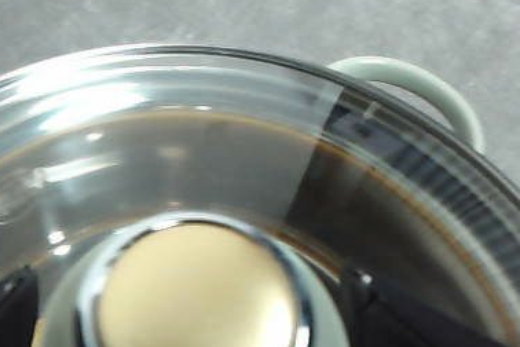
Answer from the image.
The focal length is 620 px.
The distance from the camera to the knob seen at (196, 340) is 11.9 cm.
